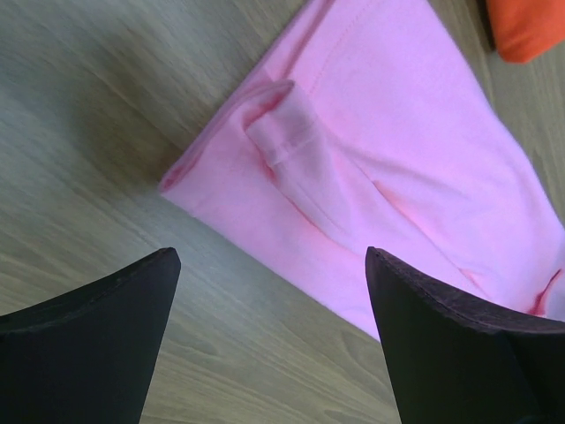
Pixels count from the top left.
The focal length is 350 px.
Input: How far away does the spot at pixel column 213, row 261 sit from the point where this was shot? Tell me briefly.
Output: 20.7 cm.
Input: what is distance of the spot at pixel column 207, row 370 to the camera
Tell me briefly.
Output: About 24.1 cm.
Input: What is the true 3D distance from the spot at pixel column 213, row 261 to the spot at pixel column 8, row 321? Tell me briefly.
Output: Best guess: 13.5 cm.
